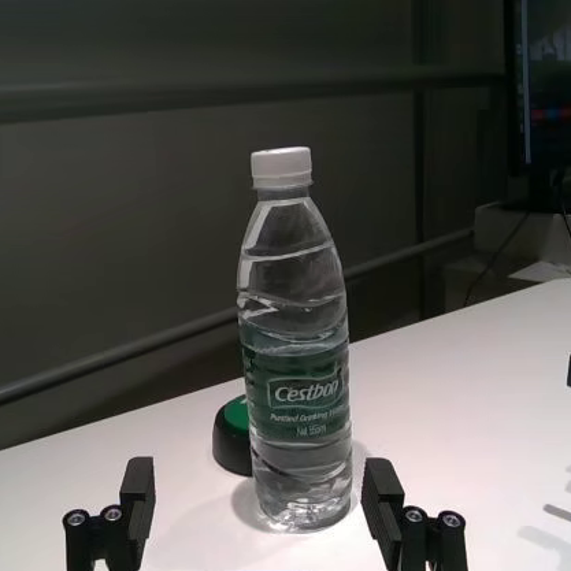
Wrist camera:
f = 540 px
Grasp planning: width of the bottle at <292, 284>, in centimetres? Just about 5.9 cm.
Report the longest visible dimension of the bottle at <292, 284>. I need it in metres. Roughly 0.226 m.
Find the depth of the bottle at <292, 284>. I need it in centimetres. It's 28.5 cm away.
